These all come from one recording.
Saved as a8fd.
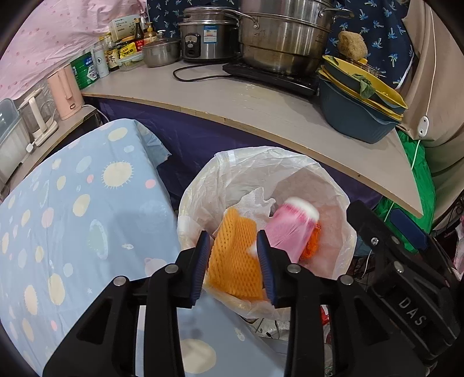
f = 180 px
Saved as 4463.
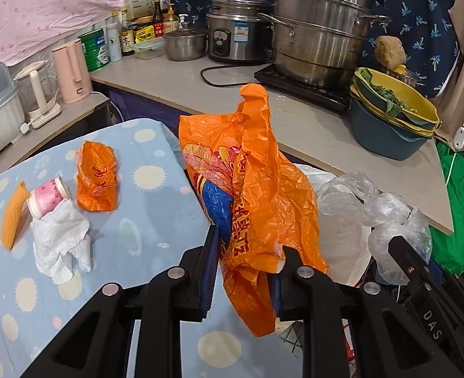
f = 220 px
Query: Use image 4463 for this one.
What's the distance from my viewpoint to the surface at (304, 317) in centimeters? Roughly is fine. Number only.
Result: 7
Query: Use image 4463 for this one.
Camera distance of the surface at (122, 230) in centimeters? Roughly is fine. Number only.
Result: 32
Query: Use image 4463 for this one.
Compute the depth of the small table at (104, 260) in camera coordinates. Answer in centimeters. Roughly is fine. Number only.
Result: 29
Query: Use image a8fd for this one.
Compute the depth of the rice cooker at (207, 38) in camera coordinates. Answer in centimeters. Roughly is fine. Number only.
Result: 48
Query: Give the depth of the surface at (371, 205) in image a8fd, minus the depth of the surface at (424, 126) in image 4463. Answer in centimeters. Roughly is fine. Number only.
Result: 9
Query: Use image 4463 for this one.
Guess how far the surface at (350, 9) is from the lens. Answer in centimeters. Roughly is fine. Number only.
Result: 33
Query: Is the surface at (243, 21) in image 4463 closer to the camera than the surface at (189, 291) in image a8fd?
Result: No.
